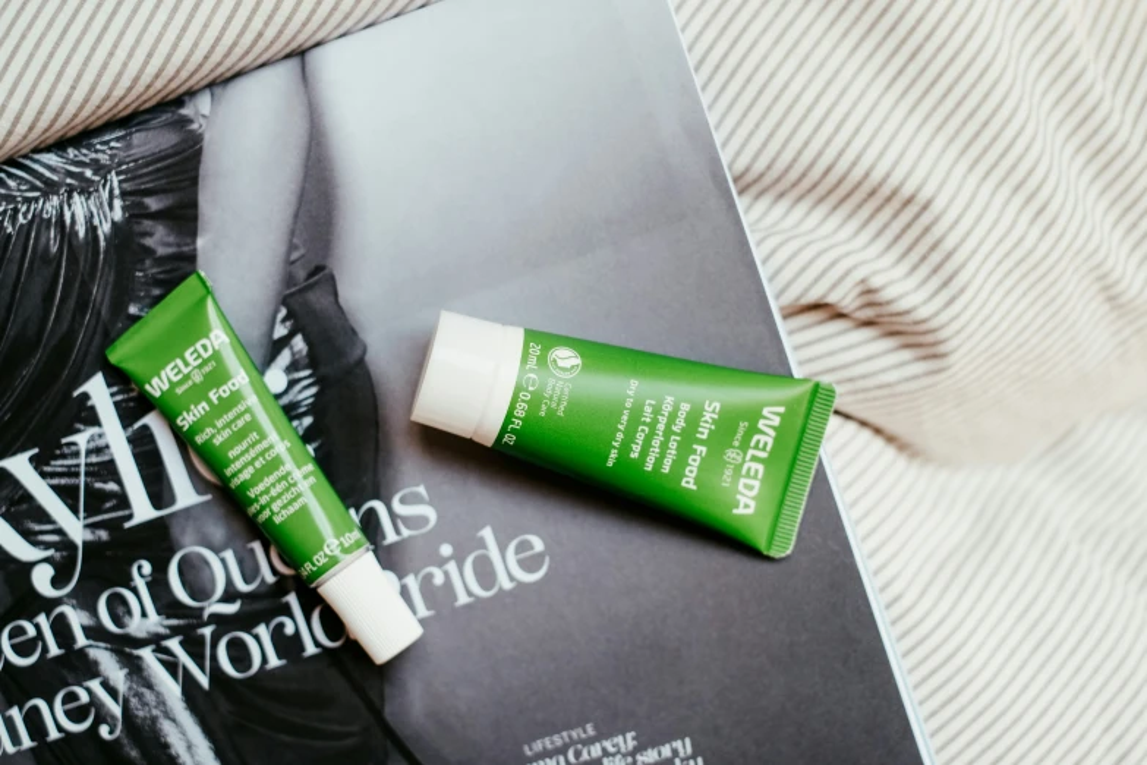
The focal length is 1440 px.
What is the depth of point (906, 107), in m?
0.343
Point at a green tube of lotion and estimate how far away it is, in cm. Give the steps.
Location: (635, 422)
Endpoints: (427, 364), (810, 472)
Apparent size = sqrt((810 - 427)^2 + (472 - 364)^2) = 398 px
True size ≈ 9.2 cm
Distance from the camera = focal length * true size / apparent size = 1440 * 9.2 / 398 = 33.3 cm
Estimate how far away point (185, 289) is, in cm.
34.1
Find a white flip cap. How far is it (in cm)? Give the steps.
Location: (469, 377)
Endpoints: (453, 433), (485, 321)
Apparent size = sqrt((485 - 453)^2 + (433 - 321)^2) = 116 px
True size ≈ 2.6 cm
Distance from the camera = focal length * true size / apparent size = 1440 * 2.6 / 116 = 32.3 cm
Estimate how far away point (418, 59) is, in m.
0.348
